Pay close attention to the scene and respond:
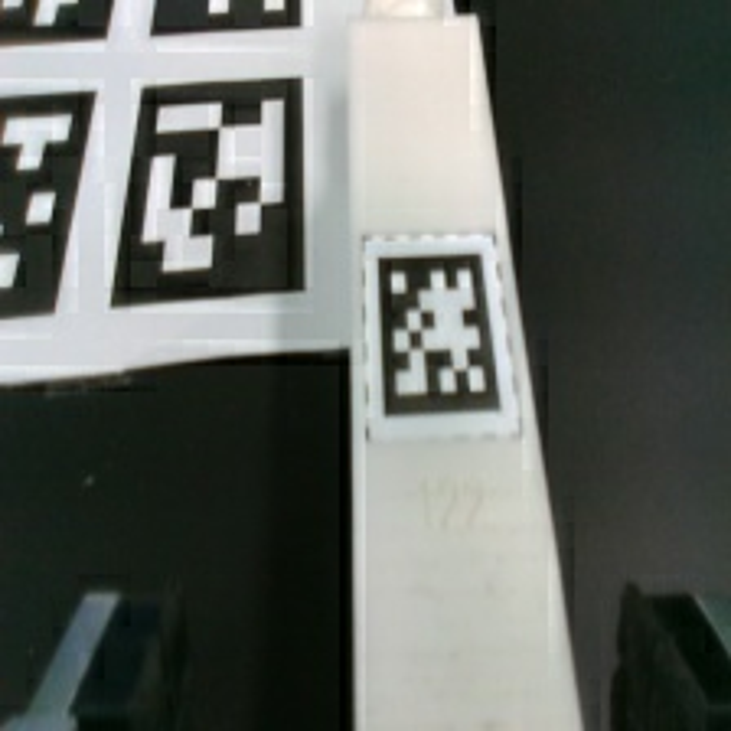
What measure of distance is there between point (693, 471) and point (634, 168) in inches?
2.19

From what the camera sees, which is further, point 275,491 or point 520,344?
point 275,491

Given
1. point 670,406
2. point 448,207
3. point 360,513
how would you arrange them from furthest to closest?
1. point 670,406
2. point 448,207
3. point 360,513

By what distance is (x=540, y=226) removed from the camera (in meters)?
0.140

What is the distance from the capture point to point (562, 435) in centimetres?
11.9

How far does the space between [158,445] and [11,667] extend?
1.40 inches

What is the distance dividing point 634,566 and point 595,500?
10mm

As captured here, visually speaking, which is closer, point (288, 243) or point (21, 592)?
point (21, 592)

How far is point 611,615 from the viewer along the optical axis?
0.105 meters

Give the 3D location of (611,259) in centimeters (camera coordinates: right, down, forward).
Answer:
(6.4, -1.5, 13.7)

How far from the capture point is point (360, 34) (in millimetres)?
120

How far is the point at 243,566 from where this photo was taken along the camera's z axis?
0.107 meters

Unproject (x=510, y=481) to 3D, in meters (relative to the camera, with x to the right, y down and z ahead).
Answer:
(0.022, 0.011, 0.081)

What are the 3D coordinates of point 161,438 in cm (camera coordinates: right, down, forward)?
(-4.7, 1.0, 11.6)

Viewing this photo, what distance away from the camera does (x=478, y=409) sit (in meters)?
0.086

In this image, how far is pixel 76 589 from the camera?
0.344 ft

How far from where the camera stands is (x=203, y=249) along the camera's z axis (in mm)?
135

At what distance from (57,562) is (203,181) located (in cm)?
6.6

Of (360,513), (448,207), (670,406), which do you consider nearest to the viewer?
(360,513)

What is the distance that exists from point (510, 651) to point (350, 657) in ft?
0.127

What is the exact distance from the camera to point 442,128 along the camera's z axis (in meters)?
0.109

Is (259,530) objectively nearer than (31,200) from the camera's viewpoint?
Yes

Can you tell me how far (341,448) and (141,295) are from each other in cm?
5.6
